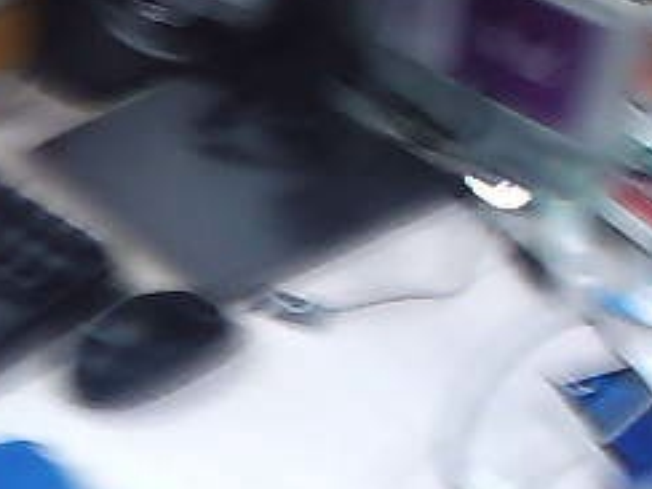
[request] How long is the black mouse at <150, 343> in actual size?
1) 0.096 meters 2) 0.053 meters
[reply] 1) 0.096 meters
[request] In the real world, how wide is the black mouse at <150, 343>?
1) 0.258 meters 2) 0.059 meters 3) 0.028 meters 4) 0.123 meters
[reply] 2) 0.059 meters
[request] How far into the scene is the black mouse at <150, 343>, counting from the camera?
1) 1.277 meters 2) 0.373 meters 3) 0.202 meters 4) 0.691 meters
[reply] 4) 0.691 meters
